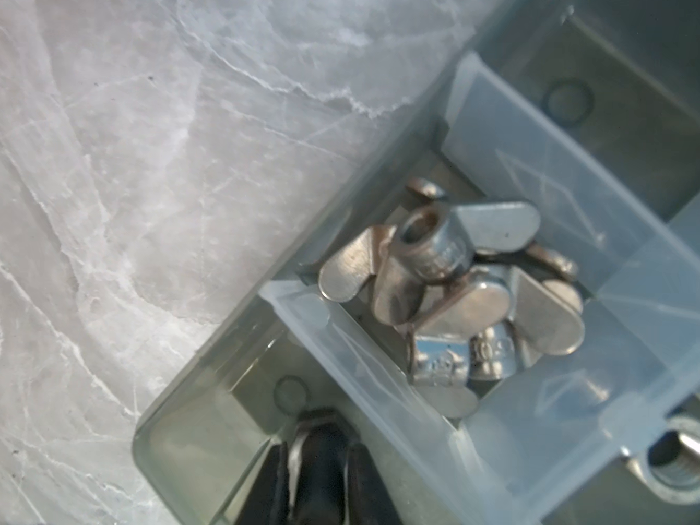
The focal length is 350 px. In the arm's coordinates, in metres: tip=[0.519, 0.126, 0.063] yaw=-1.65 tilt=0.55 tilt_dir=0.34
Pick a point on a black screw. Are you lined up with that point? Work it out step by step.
Black screw: at (318, 479)
Going straight down, the gripper lands at: (313, 463)
Offset right in the picture ≈ 0.004 m
Offset up in the picture ≈ 0.001 m
Picture right, in the arm's axes = (cos(yaw), sin(yaw)) = (cos(-1.65), sin(-1.65)) = (-0.079, -0.997)
Picture up, in the arm's axes = (-sin(yaw), cos(yaw)) = (0.997, -0.079)
Move = offset right × picture right + offset up × picture up = 0.004 × (-0.079, -0.997) + 0.001 × (0.997, -0.079) = (0.001, -0.004) m
Goal = tip + move = (0.519, 0.126) + (0.001, -0.004) = (0.520, 0.122) m
Length of the move = √(0.001² + (-0.004)²) = 0.004 m
Lined up (within 0.02 m)? 0.004 < 0.02, so yes
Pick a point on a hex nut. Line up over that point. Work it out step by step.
Hex nut: at (678, 465)
Going straight down, the gripper lands at: (313, 463)
Offset right in the picture ≈ 0.106 m
Offset up in the picture ≈ -0.008 m
Picture right, in the arm's axes = (cos(yaw), sin(yaw)) = (cos(-1.65), sin(-1.65)) = (-0.079, -0.997)
Picture up, in the arm's axes = (-sin(yaw), cos(yaw)) = (0.997, -0.079)
Move = offset right × picture right + offset up × picture up = 0.106 × (-0.079, -0.997) + (-0.008) × (0.997, -0.079) = (-0.016, -0.105) m
Goal = tip + move = (0.519, 0.126) + (-0.016, -0.105) = (0.503, 0.021) m
Length of the move = √((-0.016)² + (-0.105)²) = 0.106 m
Lined up before moving (within 0.02 m)? 0.106 ≥ 0.02, so no
